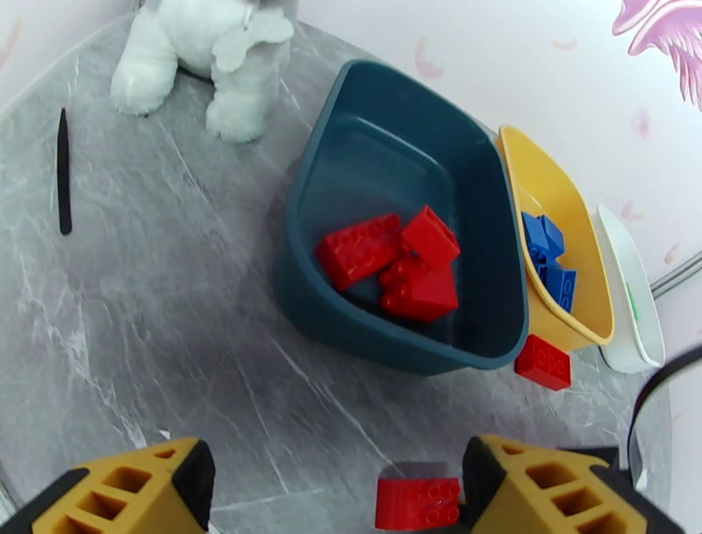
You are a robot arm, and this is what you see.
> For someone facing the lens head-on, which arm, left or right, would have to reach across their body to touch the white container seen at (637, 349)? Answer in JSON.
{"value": "right"}
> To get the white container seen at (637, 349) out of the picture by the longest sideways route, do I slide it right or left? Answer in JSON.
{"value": "left"}
